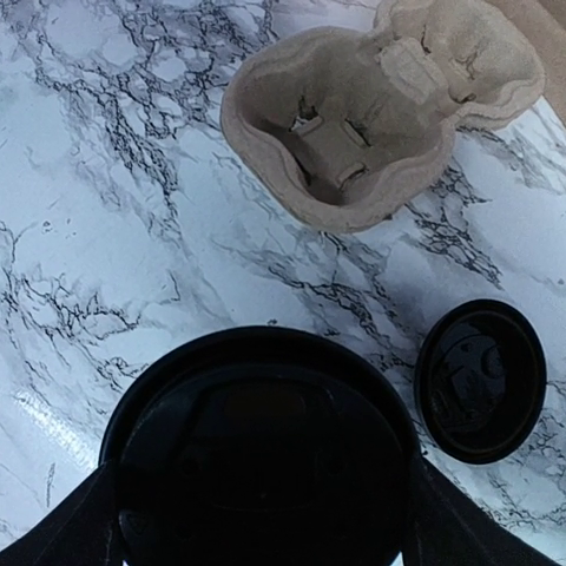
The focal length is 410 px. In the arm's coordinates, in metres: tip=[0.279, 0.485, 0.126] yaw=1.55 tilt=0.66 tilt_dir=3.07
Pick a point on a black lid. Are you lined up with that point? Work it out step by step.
Black lid: at (479, 382)
Spot straight below the gripper: (263, 485)
Error right in the image: about 0.130 m
Error up in the image: about 0.015 m
Image right, in the arm's axes = (cos(yaw), sin(yaw)) = (cos(1.55), sin(1.55)) = (0.021, 1.000)
Image up, in the arm's axes = (-sin(yaw), cos(yaw)) = (-1.000, 0.021)
Move = error right * image right + error up * image up = 0.130 * (0.021, 1.000) + 0.015 * (-1.000, 0.021) = (-0.012, 0.130) m
Goal = tip + move = (0.279, 0.485) + (-0.012, 0.130) = (0.267, 0.615) m
Distance to move = sqrt((-0.012)^2 + 0.130^2) = 0.131 m
Lined up (within 0.02 m)? 0.131 >= 0.02, so no
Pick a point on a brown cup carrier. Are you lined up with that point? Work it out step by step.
Brown cup carrier: at (343, 118)
Spot straight below the gripper: (263, 485)
Error right in the image: about 0.054 m
Error up in the image: about 0.170 m
Image right, in the arm's axes = (cos(yaw), sin(yaw)) = (cos(1.55), sin(1.55)) = (0.021, 1.000)
Image up, in the arm's axes = (-sin(yaw), cos(yaw)) = (-1.000, 0.021)
Move = error right * image right + error up * image up = 0.054 * (0.021, 1.000) + 0.170 * (-1.000, 0.021) = (-0.169, 0.058) m
Goal = tip + move = (0.279, 0.485) + (-0.169, 0.058) = (0.110, 0.543) m
Distance to move = sqrt((-0.169)^2 + 0.058^2) = 0.179 m
Lined up (within 0.02 m)? 0.179 >= 0.02, so no
